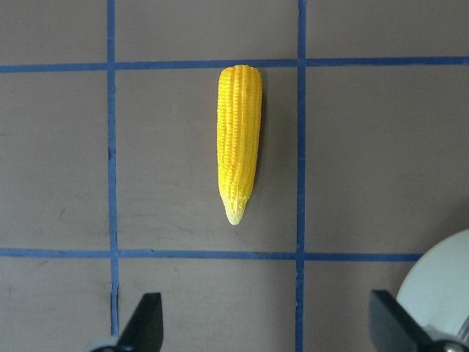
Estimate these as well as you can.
**Question:** What move in the gripper's own frame would carry the fingertips to the corn @ (239, 82) (mm)? Reply in plain English.
**Answer:** 9 mm left, 140 mm up and 240 mm forward from the fingertips.

